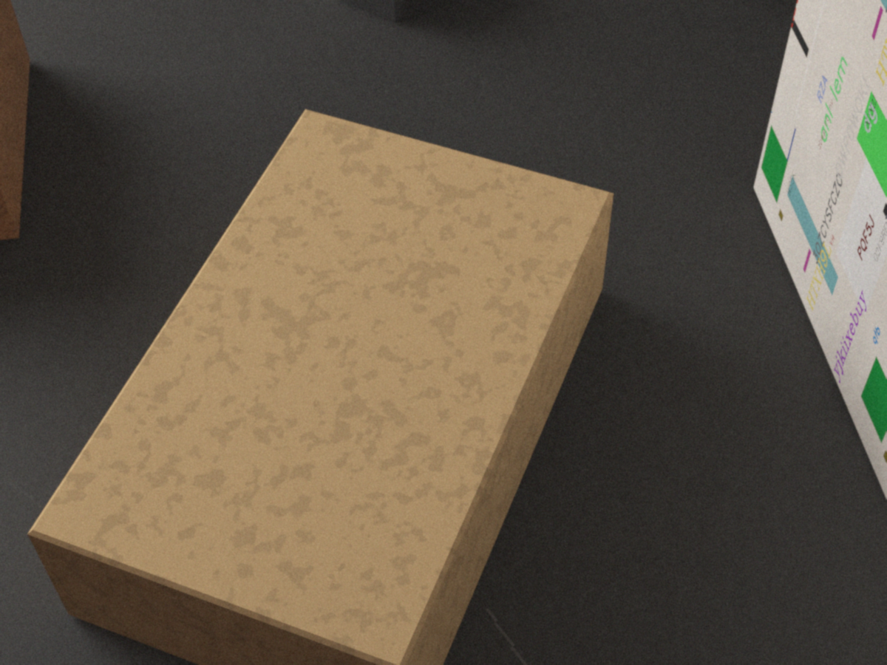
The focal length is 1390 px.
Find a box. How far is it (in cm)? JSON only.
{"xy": [333, 408], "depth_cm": 25.8}
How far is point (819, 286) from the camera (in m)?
0.30
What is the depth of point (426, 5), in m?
0.38
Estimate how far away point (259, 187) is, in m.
0.29
